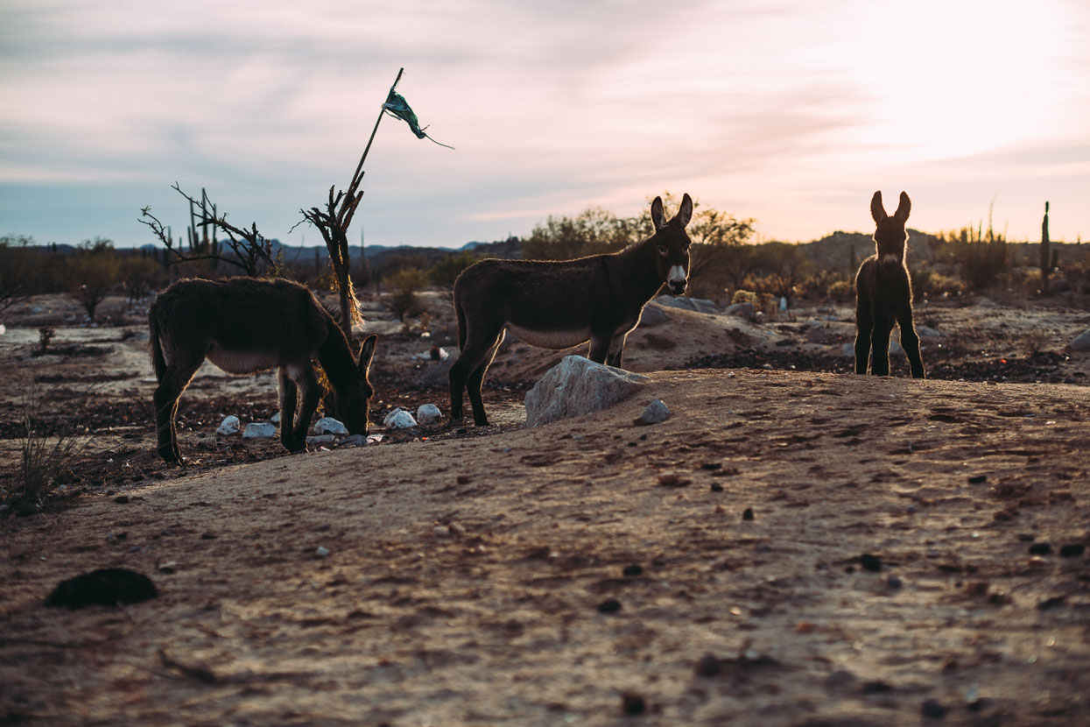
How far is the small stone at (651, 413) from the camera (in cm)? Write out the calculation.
Edge pixels: (636, 425), (661, 400)
Real size ≈ 28.8 cm
Size in pixels = √((661 - 636)² + (425 - 400)²) = 35 px
Focal length ≈ 810 px
Distance = focal length · real size / size in pixels = 810 · 28.8 / 35 = 666.5 cm
